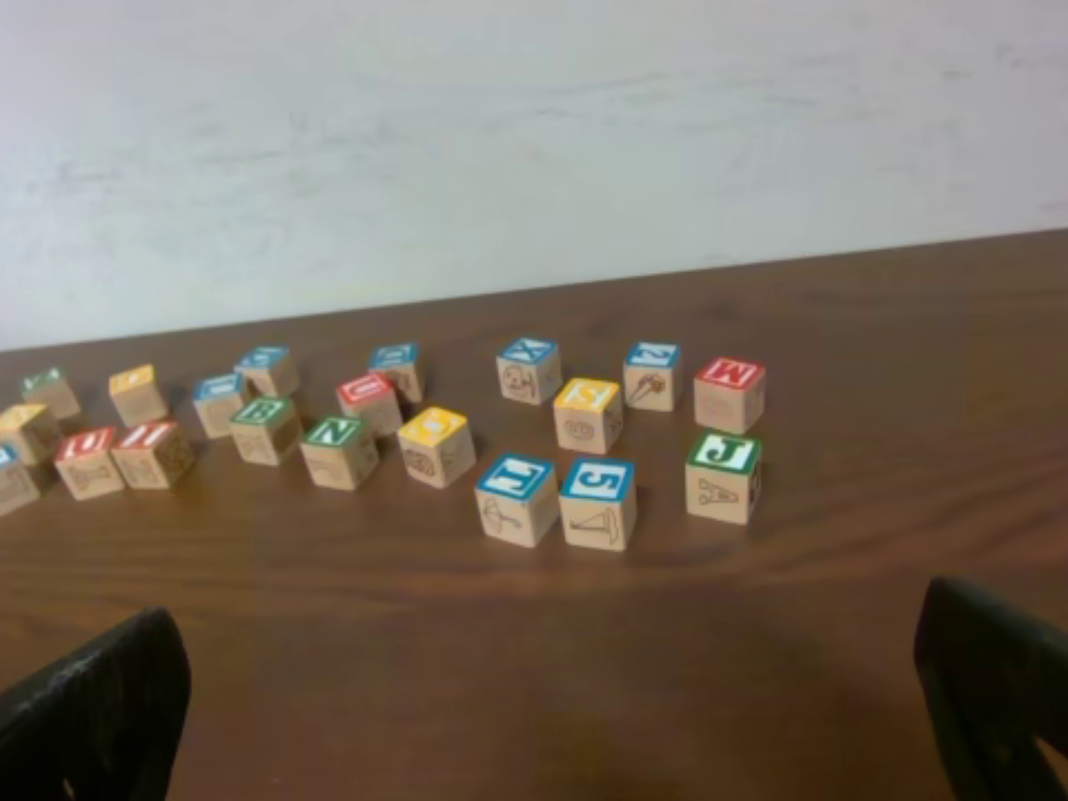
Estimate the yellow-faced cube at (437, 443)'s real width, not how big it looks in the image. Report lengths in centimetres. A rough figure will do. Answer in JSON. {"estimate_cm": 4}
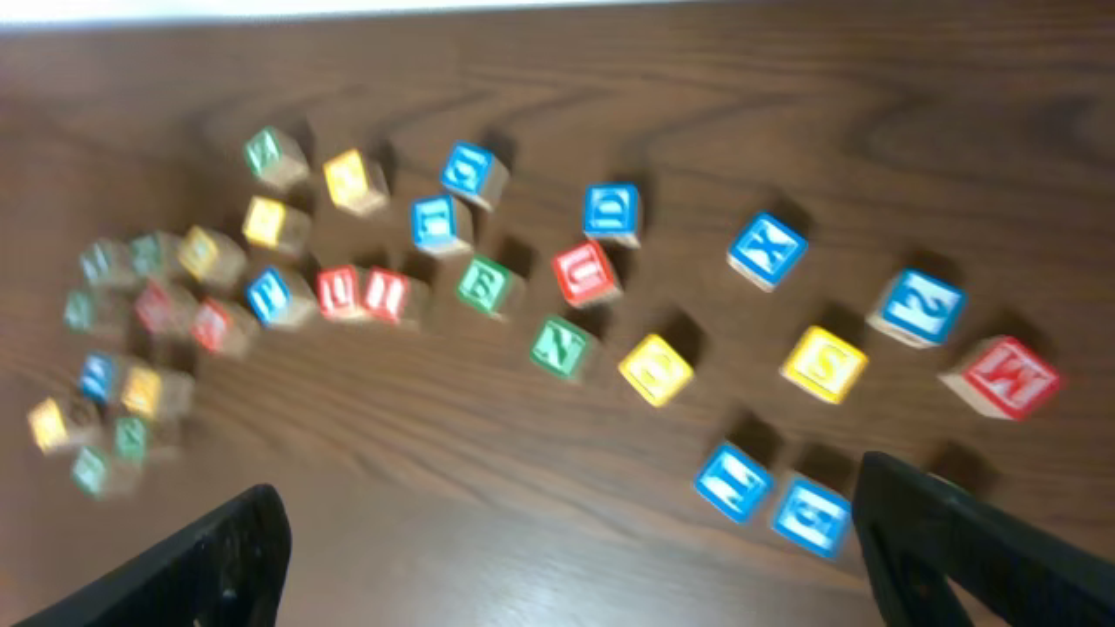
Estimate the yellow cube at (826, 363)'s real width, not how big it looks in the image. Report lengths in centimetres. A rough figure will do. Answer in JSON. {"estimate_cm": 3}
